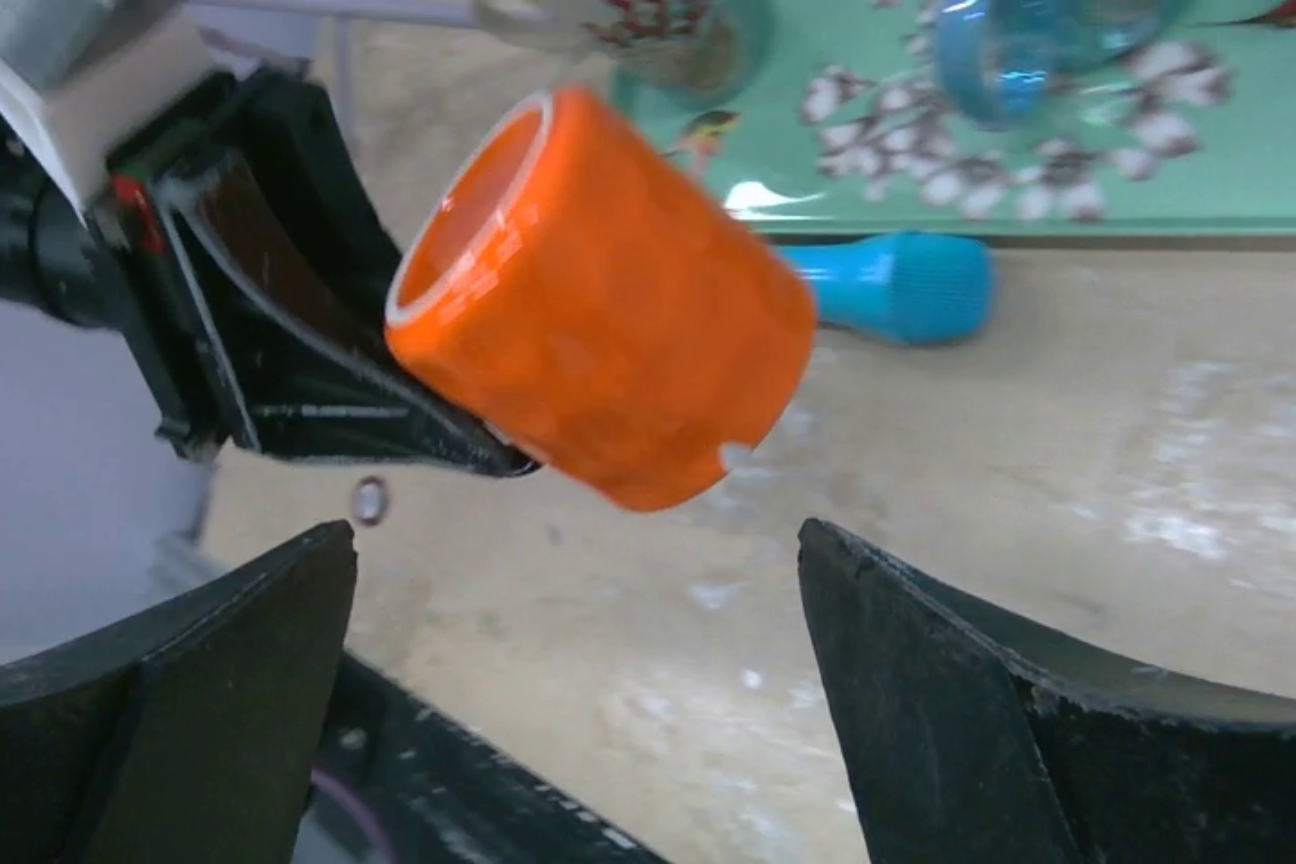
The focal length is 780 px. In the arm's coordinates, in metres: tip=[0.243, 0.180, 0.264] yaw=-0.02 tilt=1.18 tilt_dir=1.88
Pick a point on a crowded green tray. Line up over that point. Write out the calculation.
Crowded green tray: at (1174, 144)
Spot straight below the gripper: (933, 615)
Offset right in the image ≈ 0.115 m
Offset up in the image ≈ 0.178 m
Image right, in the arm's axes = (cos(yaw), sin(yaw)) = (cos(-0.02), sin(-0.02)) = (1.000, -0.020)
Image up, in the arm's axes = (-sin(yaw), cos(yaw)) = (0.020, 1.000)
Move = offset right × image right + offset up × image up = 0.115 × (1.000, -0.020) + 0.178 × (0.020, 1.000) = (0.119, 0.176) m
Goal = tip + move = (0.243, 0.180) + (0.119, 0.176) = (0.362, 0.356) m
Length of the move = √(0.119² + 0.176²) = 0.212 m
Lined up to begin with (within 0.02 m)? 0.212 ≥ 0.02, so no
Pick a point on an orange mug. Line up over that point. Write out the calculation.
Orange mug: at (602, 315)
Spot straight below the gripper: (933, 615)
Offset right in the image ≈ -0.006 m
Offset up in the image ≈ 0.063 m
Image right, in the arm's axes = (cos(yaw), sin(yaw)) = (cos(-0.02), sin(-0.02)) = (1.000, -0.020)
Image up, in the arm's axes = (-sin(yaw), cos(yaw)) = (0.020, 1.000)
Move = offset right × image right + offset up × image up = -0.006 × (1.000, -0.020) + 0.063 × (0.020, 1.000) = (-0.005, 0.063) m
Goal = tip + move = (0.243, 0.180) + (-0.005, 0.063) = (0.238, 0.243) m
Length of the move = √((-0.005)² + 0.063²) = 0.063 m
Lined up to begin with (within 0.02 m)? 0.063 ≥ 0.02, so no
